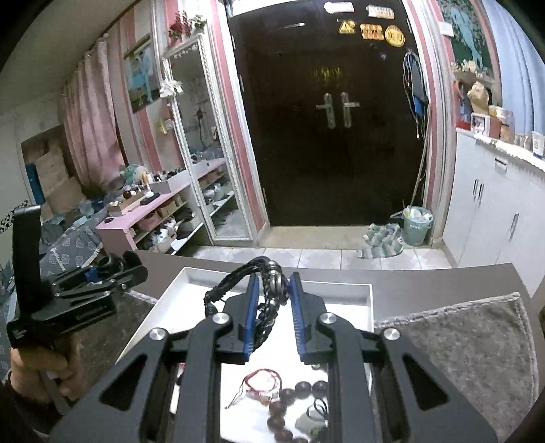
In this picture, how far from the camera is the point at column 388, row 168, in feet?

4.8 feet.

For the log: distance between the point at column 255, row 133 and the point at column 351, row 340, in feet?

5.8 feet.

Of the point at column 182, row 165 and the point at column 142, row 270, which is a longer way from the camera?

The point at column 182, row 165.

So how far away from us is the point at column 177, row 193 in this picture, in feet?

5.1 feet.

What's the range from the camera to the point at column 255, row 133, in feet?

5.3 feet.

